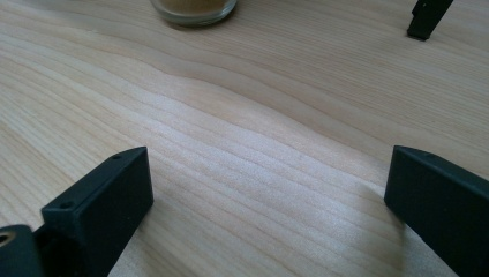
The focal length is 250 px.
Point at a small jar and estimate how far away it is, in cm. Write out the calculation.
Pixel: (189, 13)
Edge pixels: (159, 12), (230, 12)
Apparent size = 230 - 159 = 71 px
Real size ≈ 4.3 cm
Distance from the camera = focal length · real size / apparent size = 250 · 4.3 / 71 = 15.1 cm
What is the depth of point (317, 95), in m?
0.122
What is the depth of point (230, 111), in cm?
11.5
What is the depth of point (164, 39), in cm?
14.7
